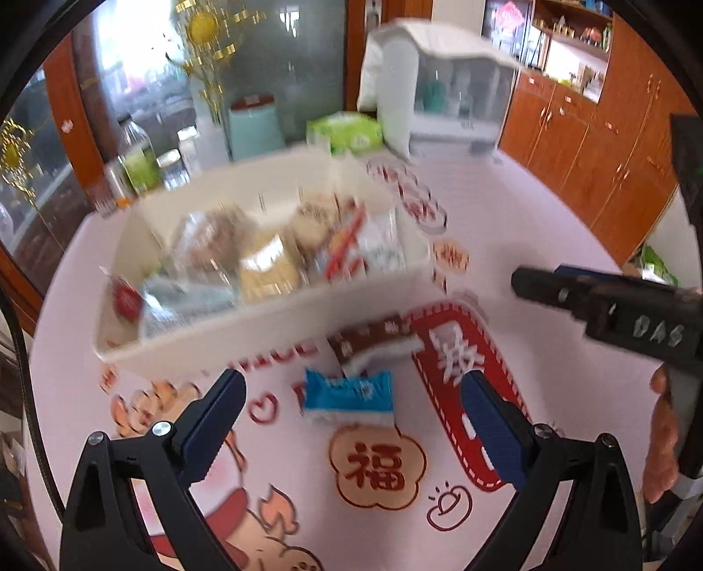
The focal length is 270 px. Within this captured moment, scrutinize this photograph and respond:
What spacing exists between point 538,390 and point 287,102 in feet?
2.23

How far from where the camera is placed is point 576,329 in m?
0.27

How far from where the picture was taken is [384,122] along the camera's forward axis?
463 mm

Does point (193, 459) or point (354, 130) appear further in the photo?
point (354, 130)

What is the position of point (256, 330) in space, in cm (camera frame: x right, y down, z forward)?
(-7.2, 2.5, 19.8)

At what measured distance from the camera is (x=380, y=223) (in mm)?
245

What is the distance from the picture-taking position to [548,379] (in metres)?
0.23

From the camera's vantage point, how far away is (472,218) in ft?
1.26

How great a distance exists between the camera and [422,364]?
0.811 feet

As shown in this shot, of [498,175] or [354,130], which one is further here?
[498,175]

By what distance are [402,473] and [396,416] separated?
53mm

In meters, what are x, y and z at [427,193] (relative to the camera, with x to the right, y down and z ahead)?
(0.129, -0.173, 0.415)

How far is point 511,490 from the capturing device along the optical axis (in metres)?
0.17

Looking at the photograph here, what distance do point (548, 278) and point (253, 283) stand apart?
0.751 feet

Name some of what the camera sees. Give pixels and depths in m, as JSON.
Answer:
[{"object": "white bin", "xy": [246, 338], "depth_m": 0.204}, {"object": "blue snack packet", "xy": [347, 395], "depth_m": 0.207}, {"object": "brown-and-white snack packet", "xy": [374, 345], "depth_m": 0.241}]

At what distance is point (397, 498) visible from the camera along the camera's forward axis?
0.17 meters

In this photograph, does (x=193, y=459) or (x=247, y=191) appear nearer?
(x=193, y=459)

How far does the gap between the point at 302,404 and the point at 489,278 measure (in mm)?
266
